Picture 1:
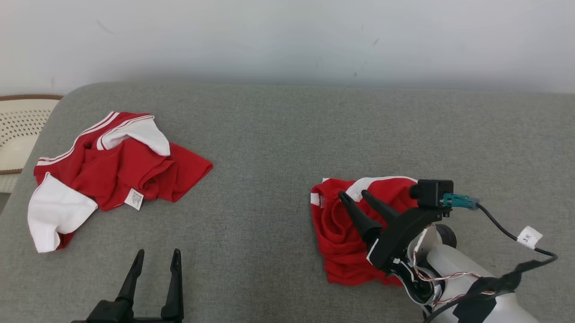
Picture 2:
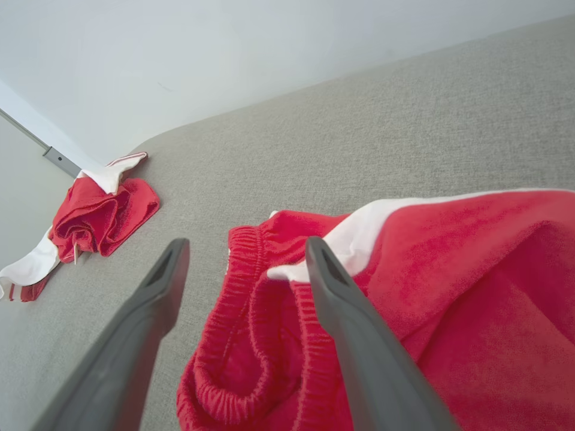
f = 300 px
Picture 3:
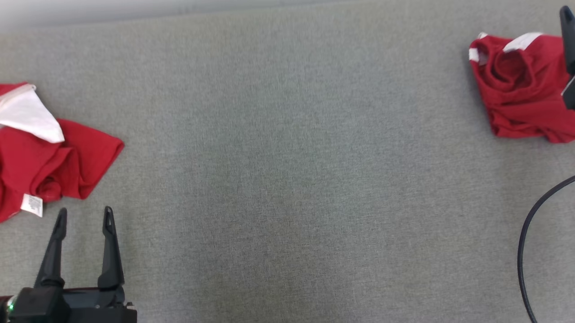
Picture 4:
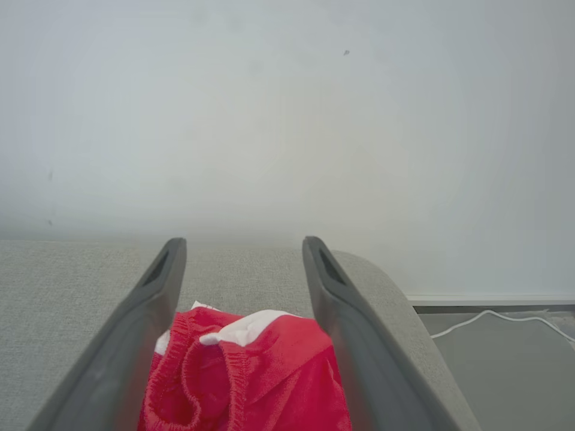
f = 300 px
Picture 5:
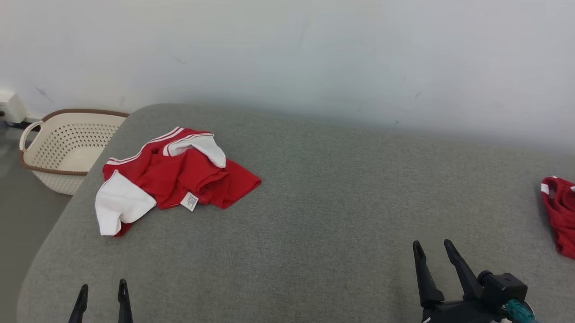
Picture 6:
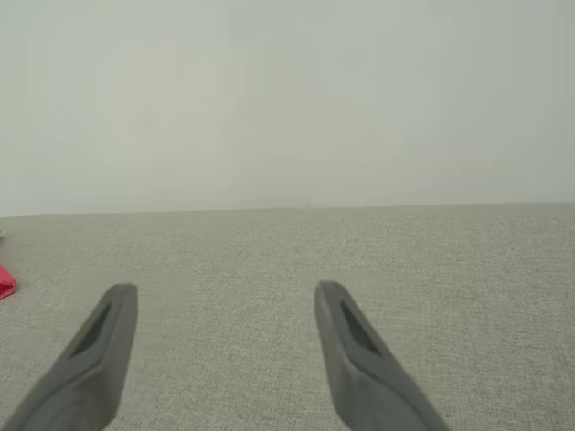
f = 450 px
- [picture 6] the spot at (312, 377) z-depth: 22.8cm
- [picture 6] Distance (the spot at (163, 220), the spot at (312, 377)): 27.3cm
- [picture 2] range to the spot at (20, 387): 29.5cm
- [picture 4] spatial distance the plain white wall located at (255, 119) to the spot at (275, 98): 3.9cm
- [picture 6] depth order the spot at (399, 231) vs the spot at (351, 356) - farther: the spot at (399, 231)
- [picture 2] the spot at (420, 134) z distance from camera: 21.0cm
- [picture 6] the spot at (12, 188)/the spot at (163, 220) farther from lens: the spot at (12, 188)
